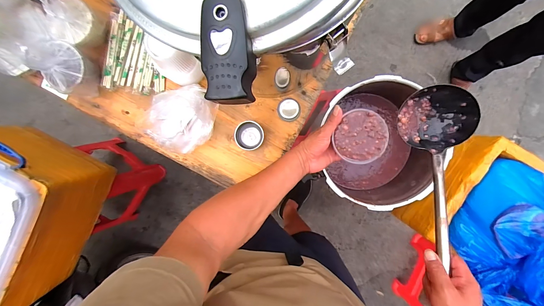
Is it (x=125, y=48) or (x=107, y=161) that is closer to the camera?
(x=125, y=48)

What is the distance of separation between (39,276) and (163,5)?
105.8 centimetres

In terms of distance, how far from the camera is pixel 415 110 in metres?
0.497

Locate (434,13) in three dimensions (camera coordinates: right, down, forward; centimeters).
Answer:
(90.3, -77.4, 133.6)

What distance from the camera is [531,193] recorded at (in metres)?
0.536

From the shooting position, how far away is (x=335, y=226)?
1.411 metres

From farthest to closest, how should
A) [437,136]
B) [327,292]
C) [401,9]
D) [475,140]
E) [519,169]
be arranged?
[401,9] → [475,140] → [519,169] → [437,136] → [327,292]

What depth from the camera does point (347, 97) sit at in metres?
0.786

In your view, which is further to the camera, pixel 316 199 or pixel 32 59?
pixel 316 199

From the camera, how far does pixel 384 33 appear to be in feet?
4.286

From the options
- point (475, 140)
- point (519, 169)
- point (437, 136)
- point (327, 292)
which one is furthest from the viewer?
point (475, 140)

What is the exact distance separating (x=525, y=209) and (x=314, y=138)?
1.559 ft

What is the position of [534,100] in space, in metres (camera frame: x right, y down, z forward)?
(1.438, -0.289, 1.323)

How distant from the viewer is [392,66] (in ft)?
4.359

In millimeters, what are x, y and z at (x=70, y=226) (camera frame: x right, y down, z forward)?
(-690, 253, 825)

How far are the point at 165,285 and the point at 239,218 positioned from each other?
0.550 feet

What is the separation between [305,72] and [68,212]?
0.853 metres

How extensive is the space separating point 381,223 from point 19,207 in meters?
1.530

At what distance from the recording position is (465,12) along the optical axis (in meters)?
1.099

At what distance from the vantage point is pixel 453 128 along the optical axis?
0.480 meters

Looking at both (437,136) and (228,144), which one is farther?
(228,144)

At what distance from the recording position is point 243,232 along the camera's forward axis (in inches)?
15.72

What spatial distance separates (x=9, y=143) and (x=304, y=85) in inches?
33.17
